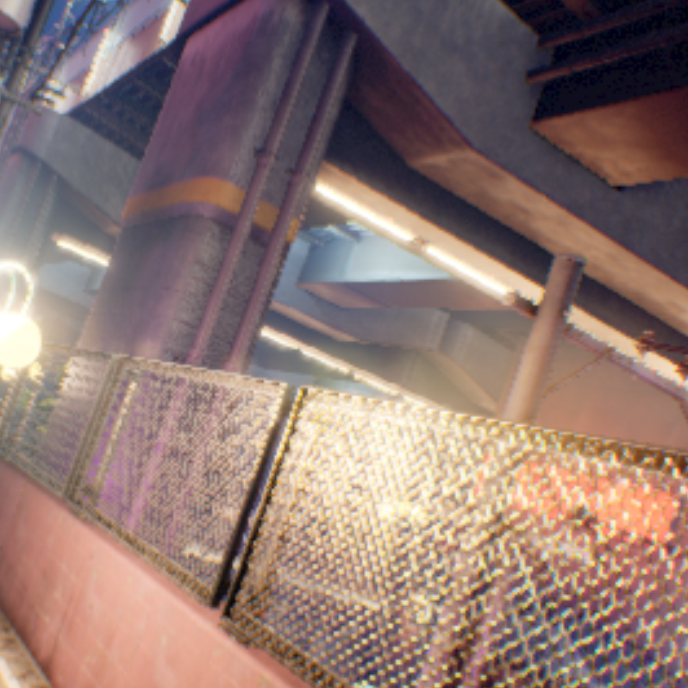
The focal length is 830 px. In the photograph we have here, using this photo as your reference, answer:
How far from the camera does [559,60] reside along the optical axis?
1287 cm

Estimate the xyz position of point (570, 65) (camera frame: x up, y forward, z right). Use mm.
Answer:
(3759, 12103, 2901)

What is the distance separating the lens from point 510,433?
303cm

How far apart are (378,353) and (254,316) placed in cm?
2065

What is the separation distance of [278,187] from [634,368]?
559cm

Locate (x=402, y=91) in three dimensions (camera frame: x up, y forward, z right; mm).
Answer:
(3470, 11844, 676)

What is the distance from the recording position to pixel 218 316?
1033cm

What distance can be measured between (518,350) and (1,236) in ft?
57.2

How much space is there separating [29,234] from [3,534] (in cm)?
1710

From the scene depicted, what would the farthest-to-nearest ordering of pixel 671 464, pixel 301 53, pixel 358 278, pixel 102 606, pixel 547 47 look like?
1. pixel 358 278
2. pixel 547 47
3. pixel 301 53
4. pixel 102 606
5. pixel 671 464

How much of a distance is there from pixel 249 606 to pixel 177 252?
7.42m

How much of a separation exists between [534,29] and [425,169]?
2.62m

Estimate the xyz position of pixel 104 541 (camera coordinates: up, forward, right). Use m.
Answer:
(-1.32, 5.29, -1.62)

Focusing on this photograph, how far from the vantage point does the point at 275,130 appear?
10.7 m

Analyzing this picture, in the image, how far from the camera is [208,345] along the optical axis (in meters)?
10.3

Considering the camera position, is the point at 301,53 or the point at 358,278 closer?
the point at 301,53

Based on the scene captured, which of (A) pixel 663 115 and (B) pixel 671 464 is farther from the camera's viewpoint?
(A) pixel 663 115

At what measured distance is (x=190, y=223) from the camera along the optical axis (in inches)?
418

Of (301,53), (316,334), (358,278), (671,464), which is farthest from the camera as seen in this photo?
(316,334)

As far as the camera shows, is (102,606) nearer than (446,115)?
Yes

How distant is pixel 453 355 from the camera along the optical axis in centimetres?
3130

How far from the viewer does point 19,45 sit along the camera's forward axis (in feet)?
35.5

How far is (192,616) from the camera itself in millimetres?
4148
